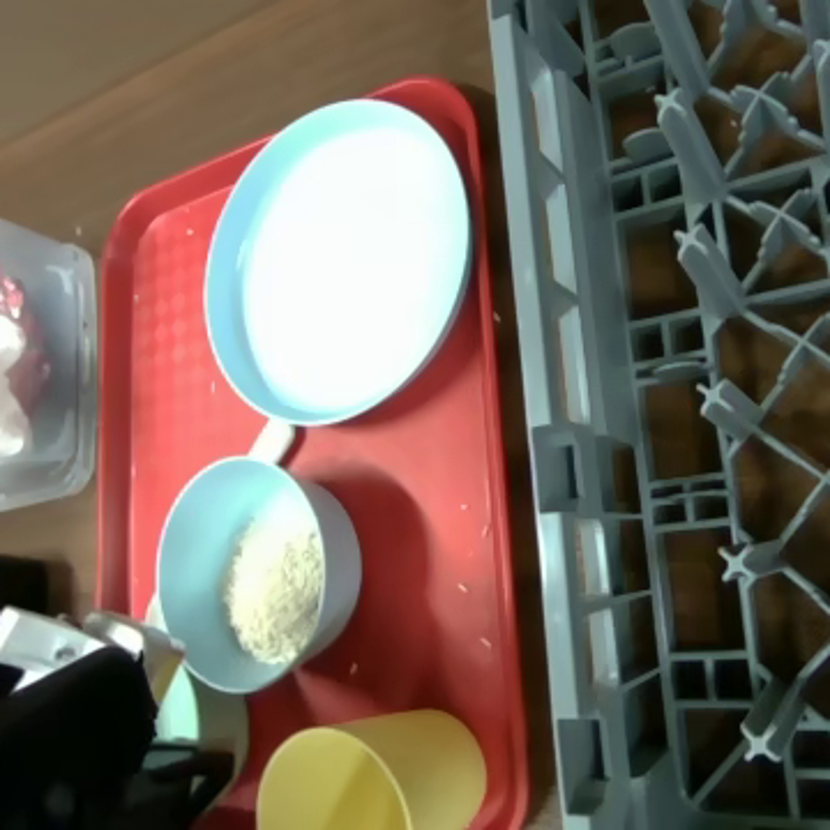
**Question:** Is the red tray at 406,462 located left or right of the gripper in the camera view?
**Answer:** left

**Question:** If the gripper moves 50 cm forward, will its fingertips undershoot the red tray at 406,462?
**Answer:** no

